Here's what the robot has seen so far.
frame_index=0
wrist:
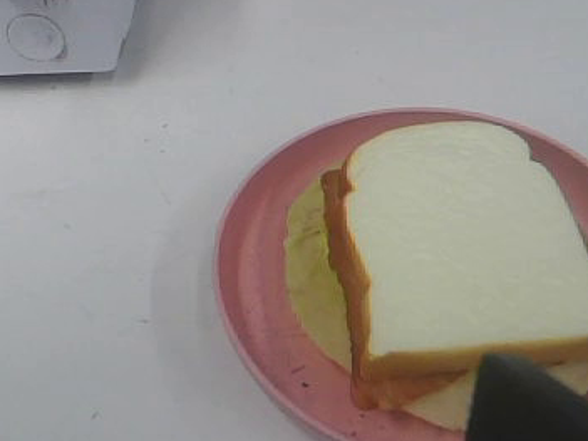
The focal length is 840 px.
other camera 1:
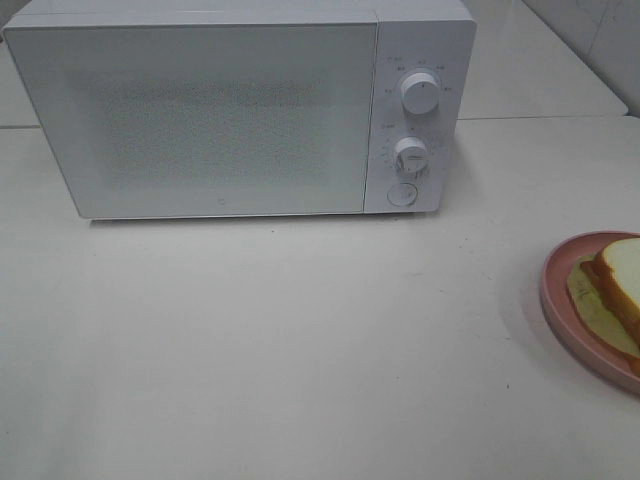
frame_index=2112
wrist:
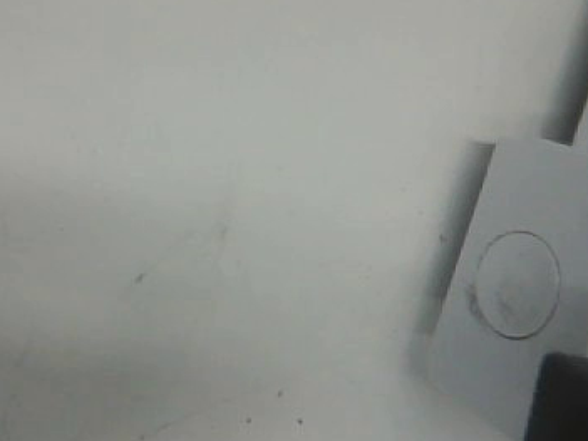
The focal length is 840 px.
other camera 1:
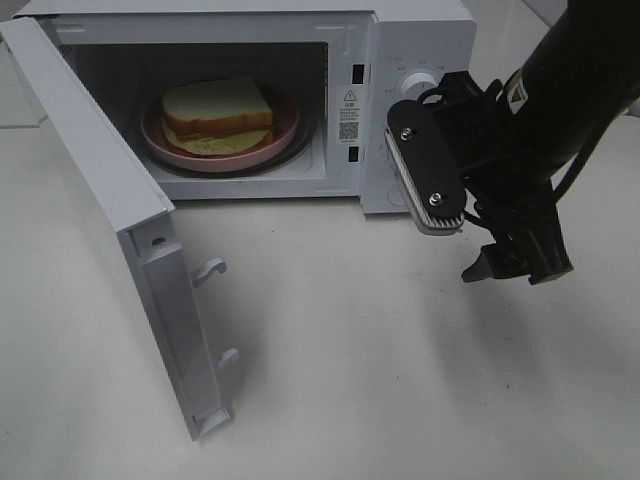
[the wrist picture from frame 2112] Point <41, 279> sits 10.0 inches from the camera.
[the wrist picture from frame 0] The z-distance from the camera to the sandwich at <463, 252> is 15.0 inches.
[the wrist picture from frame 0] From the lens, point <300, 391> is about 15.2 inches away.
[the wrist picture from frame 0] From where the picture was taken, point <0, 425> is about 15.3 inches away.
